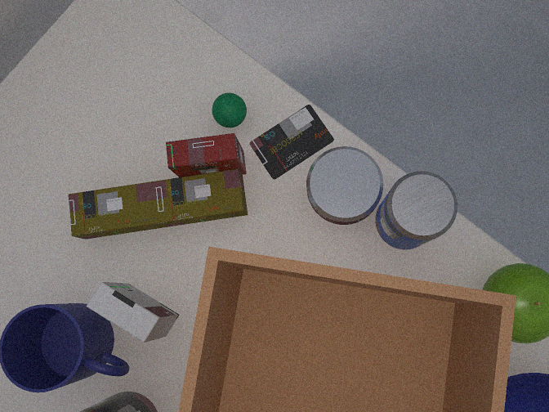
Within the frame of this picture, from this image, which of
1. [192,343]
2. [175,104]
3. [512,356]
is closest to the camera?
[192,343]

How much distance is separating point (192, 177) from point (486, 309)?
1.092ft

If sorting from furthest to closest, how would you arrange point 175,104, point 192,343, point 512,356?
point 175,104
point 512,356
point 192,343

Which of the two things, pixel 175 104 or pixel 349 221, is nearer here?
pixel 349 221

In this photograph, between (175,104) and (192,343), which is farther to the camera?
(175,104)

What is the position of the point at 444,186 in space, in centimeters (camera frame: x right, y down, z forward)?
(15.9, -1.8, 53.6)

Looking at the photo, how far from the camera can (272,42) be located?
54.18 inches

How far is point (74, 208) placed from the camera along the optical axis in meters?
0.65

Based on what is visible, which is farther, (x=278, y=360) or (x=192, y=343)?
(x=278, y=360)

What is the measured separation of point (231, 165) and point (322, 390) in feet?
0.87

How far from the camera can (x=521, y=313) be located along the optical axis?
1.834 feet

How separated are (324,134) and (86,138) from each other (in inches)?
11.15

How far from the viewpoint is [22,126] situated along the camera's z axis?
2.318 feet

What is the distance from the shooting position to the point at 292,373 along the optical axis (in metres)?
0.64

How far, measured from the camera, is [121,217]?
2.101 ft

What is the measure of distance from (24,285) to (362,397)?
40.3 cm

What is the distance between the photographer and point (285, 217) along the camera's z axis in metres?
0.67

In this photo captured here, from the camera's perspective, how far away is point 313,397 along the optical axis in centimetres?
63.1

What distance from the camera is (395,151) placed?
1.31 m

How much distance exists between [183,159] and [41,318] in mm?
235

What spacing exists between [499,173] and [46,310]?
1018mm

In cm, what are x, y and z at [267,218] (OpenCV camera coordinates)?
(-0.8, 1.5, 66.7)

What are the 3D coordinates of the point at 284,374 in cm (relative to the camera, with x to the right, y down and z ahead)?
(1.1, 18.6, 63.7)
